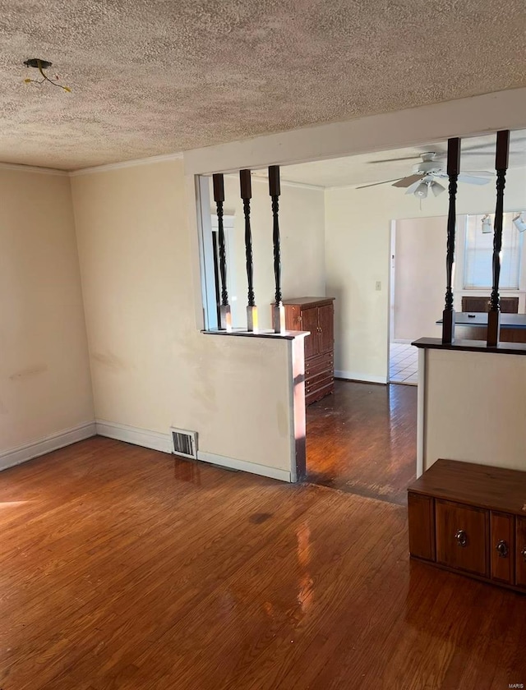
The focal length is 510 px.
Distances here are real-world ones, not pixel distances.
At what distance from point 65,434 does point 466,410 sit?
3270 millimetres

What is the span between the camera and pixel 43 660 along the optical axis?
202 centimetres

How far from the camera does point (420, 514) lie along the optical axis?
2469 millimetres

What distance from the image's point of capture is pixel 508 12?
1572mm

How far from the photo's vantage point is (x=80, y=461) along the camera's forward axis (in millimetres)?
4039

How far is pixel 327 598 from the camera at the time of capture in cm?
230

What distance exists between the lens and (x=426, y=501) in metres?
2.44

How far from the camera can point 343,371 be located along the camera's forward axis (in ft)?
20.9

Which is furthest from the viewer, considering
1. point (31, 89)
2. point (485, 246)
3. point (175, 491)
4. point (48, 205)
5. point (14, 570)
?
point (485, 246)

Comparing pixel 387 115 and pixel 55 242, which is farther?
pixel 55 242

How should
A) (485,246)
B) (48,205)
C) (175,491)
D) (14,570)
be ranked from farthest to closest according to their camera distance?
(485,246) → (48,205) → (175,491) → (14,570)

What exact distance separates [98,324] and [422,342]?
110 inches

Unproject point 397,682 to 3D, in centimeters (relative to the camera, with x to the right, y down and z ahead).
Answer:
(49, 122, 183)

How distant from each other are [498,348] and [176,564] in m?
2.01

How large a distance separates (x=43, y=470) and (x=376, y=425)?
2.83 m

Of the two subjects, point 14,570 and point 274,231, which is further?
point 274,231

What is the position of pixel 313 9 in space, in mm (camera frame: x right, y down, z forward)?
(150, -1000, 1509)

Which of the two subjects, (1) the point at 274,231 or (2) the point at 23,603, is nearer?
(2) the point at 23,603

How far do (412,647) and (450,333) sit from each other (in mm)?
1578

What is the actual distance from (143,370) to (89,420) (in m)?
0.84

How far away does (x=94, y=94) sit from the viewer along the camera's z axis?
2.22 metres

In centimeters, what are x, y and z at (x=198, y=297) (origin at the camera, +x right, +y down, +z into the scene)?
(-48, -35, 373)

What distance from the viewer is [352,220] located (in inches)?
236
